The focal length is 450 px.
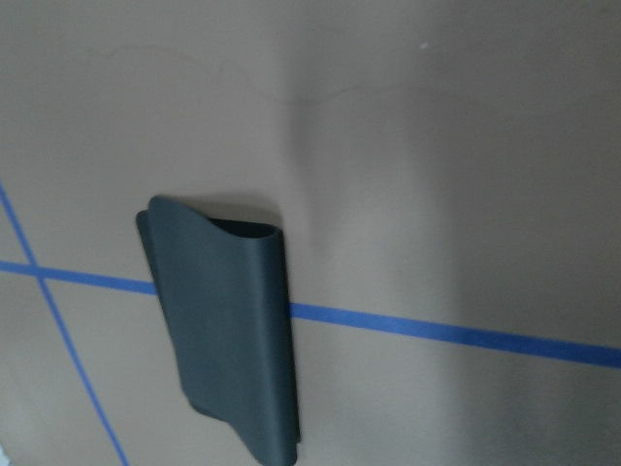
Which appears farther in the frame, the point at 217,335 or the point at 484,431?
the point at 217,335

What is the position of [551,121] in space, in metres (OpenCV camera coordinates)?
(0.084, -0.038, 0.155)

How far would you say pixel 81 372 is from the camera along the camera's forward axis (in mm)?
384

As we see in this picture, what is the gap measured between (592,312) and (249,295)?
0.152 m

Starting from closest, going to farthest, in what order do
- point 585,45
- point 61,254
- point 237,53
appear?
1. point 585,45
2. point 237,53
3. point 61,254

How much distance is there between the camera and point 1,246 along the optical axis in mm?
351

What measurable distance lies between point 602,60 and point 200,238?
18.8 cm

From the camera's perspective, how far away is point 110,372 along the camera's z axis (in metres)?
0.361

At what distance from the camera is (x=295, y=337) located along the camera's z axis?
0.828ft

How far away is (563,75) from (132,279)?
26.5cm

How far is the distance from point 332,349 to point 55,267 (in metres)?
0.222

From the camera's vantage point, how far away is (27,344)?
1.322 feet

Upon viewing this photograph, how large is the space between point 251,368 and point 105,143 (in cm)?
15.3

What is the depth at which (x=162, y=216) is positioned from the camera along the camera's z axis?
0.825 ft

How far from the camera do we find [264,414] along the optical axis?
266 mm

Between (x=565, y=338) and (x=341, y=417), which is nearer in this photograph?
(x=565, y=338)

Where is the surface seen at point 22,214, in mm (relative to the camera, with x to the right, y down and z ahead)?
(-207, -12, 320)

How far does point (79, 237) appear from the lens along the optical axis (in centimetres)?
30.3

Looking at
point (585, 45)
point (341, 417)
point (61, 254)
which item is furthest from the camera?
point (61, 254)

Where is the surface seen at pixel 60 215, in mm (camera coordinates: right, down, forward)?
(-169, -11, 302)

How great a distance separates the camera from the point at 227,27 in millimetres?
192

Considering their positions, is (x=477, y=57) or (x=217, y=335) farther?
(x=217, y=335)

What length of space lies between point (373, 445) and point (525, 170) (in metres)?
0.181
